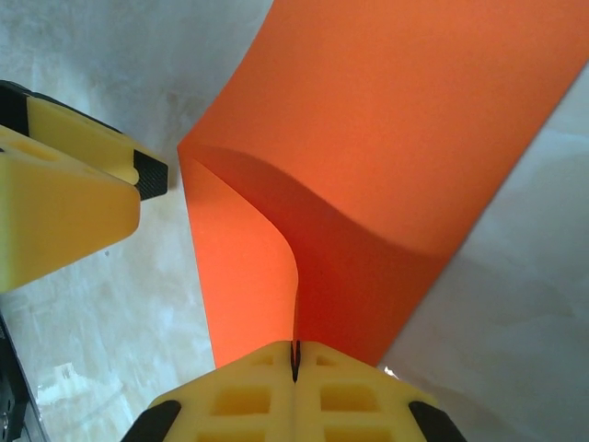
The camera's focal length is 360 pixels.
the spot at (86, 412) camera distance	23.1 centimetres
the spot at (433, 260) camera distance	9.2 centimetres
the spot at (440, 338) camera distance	9.2 centimetres
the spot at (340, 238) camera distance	10.8 centimetres
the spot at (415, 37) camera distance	9.5 centimetres
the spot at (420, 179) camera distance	9.4 centimetres
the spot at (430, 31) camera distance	9.3 centimetres
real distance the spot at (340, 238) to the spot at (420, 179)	2.9 centimetres
